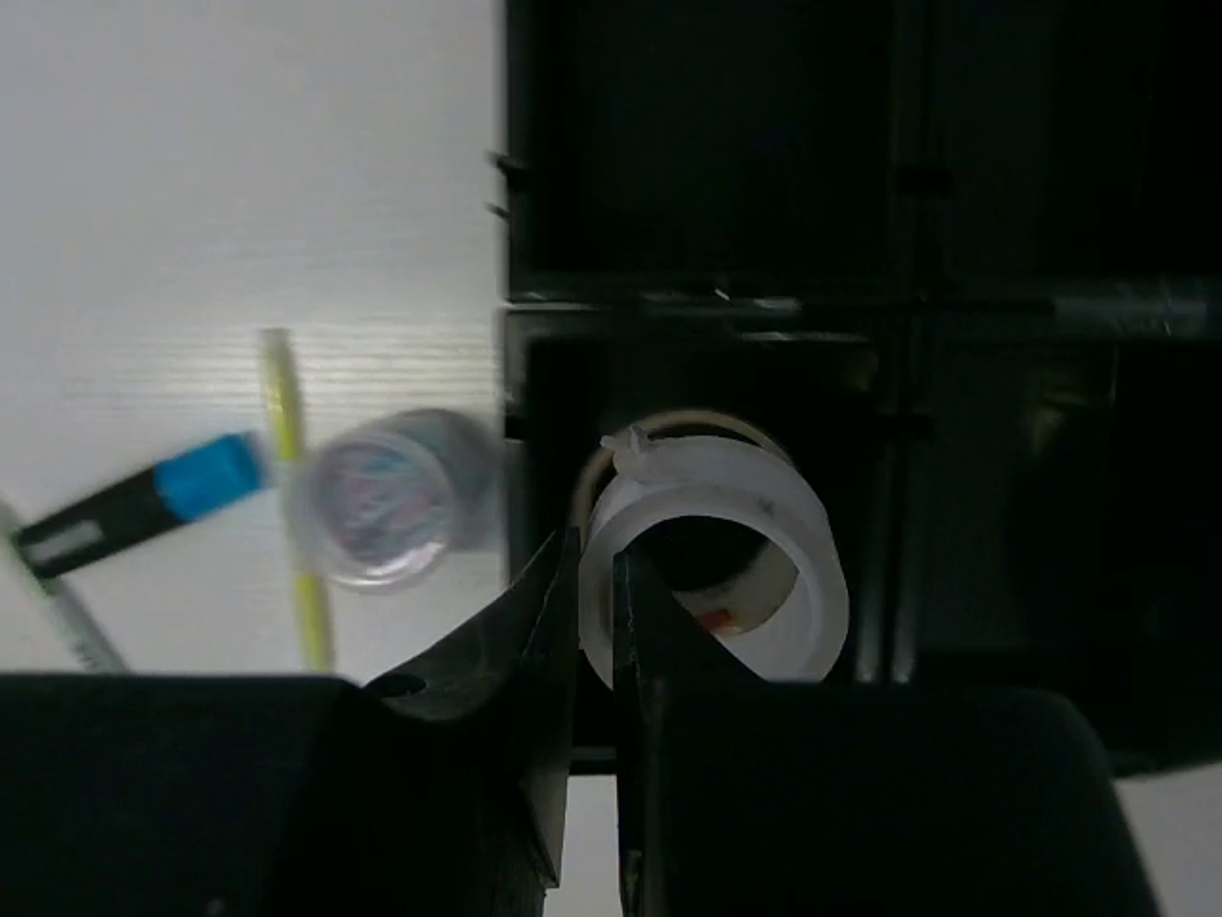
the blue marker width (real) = 25 mm
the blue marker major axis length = 106 mm
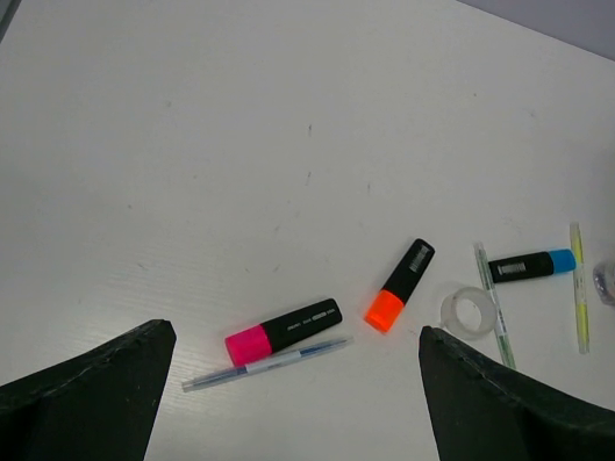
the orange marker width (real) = 26 mm
